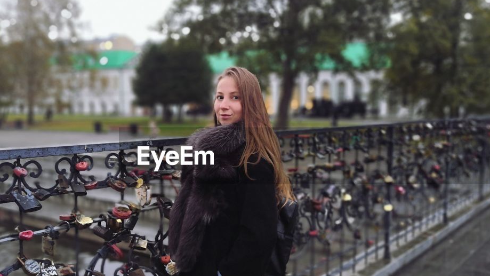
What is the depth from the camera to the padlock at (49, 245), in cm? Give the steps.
Edges: (48, 234), (48, 256)
Physical size across the line of sight ≈ 10.1 cm
Size in pixels = 256 − 234 = 22 px
Focal length ≈ 480 px
Depth = focal length × physical size / size in pixels = 480 × 10.1 / 22 = 220.4 cm
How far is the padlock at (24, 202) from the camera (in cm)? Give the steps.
Edges: (17, 188), (31, 212)
Physical size across the line of sight ≈ 12.1 cm
Size in pixels = √((31 − 17)² + (212 − 188)²) = 28 px
Depth = focal length × physical size / size in pixels = 480 × 12.1 / 28 = 207.4 cm
